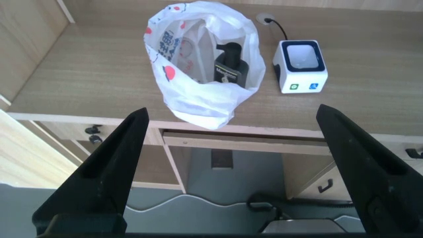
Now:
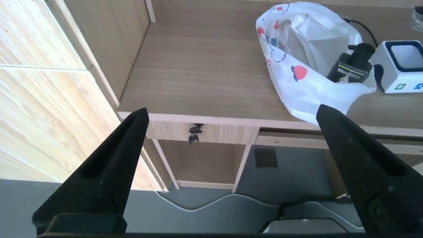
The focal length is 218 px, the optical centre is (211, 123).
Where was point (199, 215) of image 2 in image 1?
[149, 216]
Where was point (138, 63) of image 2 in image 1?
[43, 64]
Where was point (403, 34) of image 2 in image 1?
[322, 34]
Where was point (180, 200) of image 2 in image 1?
[131, 200]
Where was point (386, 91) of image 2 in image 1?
[282, 91]
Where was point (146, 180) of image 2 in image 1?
hidden
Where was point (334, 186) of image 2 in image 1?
[286, 188]
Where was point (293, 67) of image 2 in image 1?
[163, 67]
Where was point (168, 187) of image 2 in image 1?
hidden
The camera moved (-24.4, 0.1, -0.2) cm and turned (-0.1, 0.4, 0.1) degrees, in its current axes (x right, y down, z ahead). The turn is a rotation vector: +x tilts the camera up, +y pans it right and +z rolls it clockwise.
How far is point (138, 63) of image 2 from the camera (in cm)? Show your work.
In image 1: (43, 64)
Lens distortion: small
With the camera's turn undone = (43, 64) rotated by (0.1, -0.4, -0.1) degrees = (40, 64)
Disparity in x = 40 − 138 = -98 px
Pixels from centre = 40 − 211 = -171 px
Depth = (focal length × move right − pixels from centre × move ahead) ÷ disparity = (218 × (-24.4) − (-171) × (-0.2)) ÷ (-98) = (-5319.2 − 34.2) ÷ (-98) = -5353.4 ÷ (-98) = 54.6 cm
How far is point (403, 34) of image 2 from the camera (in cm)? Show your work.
In image 1: (322, 34)
Lens distortion: small
With the camera's turn undone = (322, 34) rotated by (0.1, -0.4, -0.1) degrees = (320, 34)
Disparity in x = 320 − 403 = -83 px
Pixels from centre = 320 − 211 = 109 px
Depth = (focal length × move right − pixels from centre × move ahead) ÷ disparity = (218 × (-24.4) − 109 × (-0.2)) ÷ (-83) = (-5319.2 − (-21.8)) ÷ (-83) = -5297.4 ÷ (-83) = 63.8 cm
